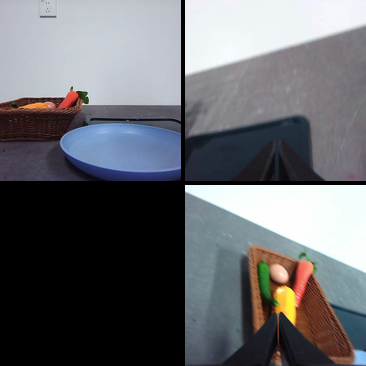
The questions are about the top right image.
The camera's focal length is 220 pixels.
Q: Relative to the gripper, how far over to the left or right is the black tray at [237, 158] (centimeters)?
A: Probably 6.6 cm to the left.
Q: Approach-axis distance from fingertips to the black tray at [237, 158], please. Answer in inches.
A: 8.3 in more.
